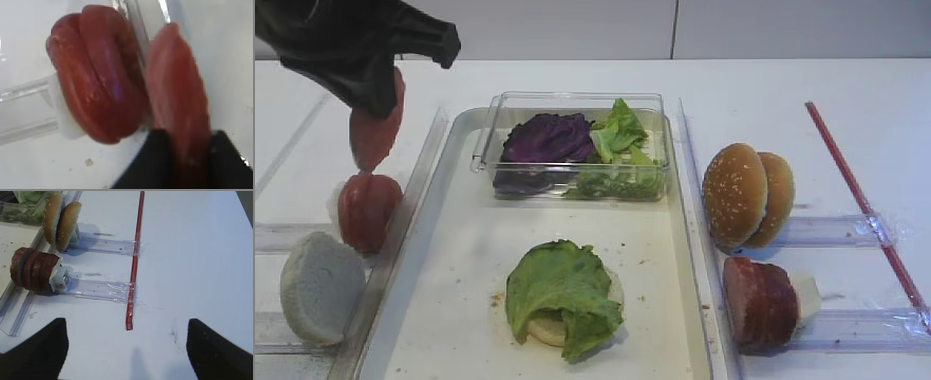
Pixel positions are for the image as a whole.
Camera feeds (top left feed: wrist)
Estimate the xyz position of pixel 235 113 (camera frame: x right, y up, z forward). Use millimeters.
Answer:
(72, -13, 278)

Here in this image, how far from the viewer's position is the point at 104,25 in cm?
24.6

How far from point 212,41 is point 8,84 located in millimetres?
142

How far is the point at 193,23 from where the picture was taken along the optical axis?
27.6cm

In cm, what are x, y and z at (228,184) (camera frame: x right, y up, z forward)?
(2.1, -1.8, 8.6)

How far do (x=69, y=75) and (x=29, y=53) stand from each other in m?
0.078

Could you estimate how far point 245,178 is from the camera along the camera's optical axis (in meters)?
0.088

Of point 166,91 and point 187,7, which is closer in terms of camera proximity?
point 166,91

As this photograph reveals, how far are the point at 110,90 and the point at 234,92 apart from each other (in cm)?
8.8

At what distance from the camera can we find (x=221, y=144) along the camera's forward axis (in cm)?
10.5

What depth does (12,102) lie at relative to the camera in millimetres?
310

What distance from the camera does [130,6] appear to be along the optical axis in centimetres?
28.5

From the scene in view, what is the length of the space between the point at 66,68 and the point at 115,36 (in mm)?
35

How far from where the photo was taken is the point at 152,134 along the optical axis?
0.381ft

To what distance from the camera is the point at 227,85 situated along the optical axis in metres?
0.276

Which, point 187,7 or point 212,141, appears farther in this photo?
point 187,7
